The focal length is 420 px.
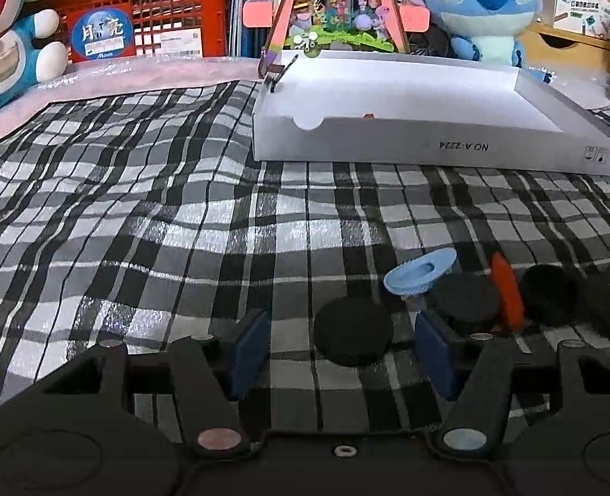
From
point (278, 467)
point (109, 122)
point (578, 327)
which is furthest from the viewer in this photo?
point (109, 122)

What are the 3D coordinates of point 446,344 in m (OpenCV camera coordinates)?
(0.035, 0.025, 0.100)

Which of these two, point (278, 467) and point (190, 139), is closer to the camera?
point (278, 467)

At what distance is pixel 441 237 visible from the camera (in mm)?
218

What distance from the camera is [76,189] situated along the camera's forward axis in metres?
0.26

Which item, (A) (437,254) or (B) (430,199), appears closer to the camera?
(A) (437,254)

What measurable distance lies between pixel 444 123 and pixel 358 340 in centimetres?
16.9

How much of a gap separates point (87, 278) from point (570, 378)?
19.2 cm

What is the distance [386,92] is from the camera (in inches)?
15.77

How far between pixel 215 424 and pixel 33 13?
0.63 m

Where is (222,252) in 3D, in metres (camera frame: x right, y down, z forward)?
(-0.042, 0.003, 0.212)

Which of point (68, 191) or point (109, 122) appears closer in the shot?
point (68, 191)

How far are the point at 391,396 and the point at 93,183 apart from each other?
0.24m

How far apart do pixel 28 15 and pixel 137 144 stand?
37.5 cm

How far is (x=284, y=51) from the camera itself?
0.44m

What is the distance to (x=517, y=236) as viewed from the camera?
0.712ft

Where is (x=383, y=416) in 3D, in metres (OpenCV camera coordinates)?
(0.027, 0.061, 0.141)

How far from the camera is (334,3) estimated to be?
1.375ft

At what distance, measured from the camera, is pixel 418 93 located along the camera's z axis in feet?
1.32

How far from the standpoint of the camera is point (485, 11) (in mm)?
396

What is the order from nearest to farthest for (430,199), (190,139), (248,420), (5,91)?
(248,420)
(430,199)
(190,139)
(5,91)

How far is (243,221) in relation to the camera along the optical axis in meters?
0.23

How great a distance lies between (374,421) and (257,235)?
0.12m
